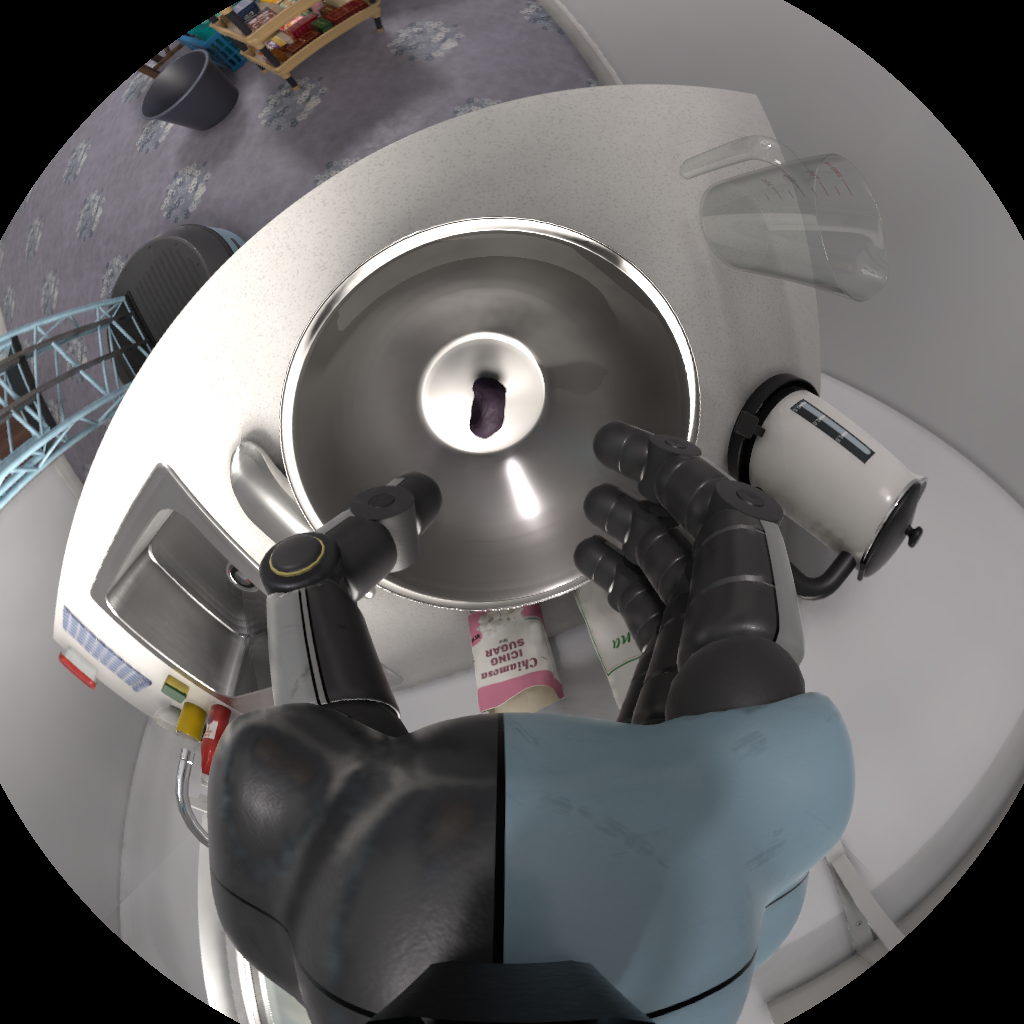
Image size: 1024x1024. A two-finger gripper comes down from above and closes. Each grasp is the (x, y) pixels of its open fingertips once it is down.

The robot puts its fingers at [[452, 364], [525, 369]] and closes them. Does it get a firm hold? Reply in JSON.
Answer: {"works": false, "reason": "slips"}

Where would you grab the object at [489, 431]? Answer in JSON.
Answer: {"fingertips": [[459, 400], [512, 405]]}

